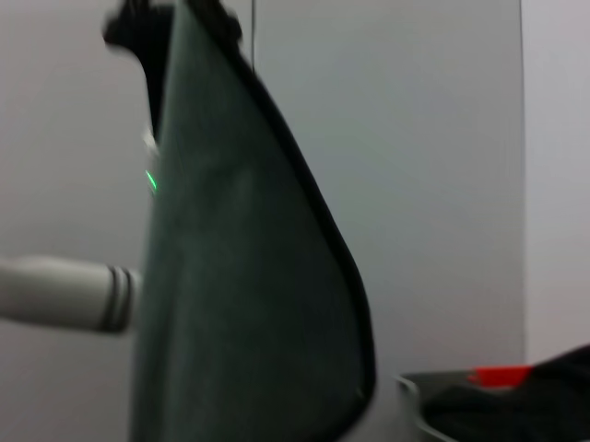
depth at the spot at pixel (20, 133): 68 centimetres
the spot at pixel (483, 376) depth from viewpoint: 64 centimetres
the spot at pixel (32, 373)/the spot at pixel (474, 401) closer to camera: the spot at pixel (474, 401)
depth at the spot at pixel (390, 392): 71 centimetres
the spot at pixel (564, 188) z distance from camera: 72 centimetres
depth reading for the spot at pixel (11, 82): 68 centimetres
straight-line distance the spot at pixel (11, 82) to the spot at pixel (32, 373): 35 centimetres
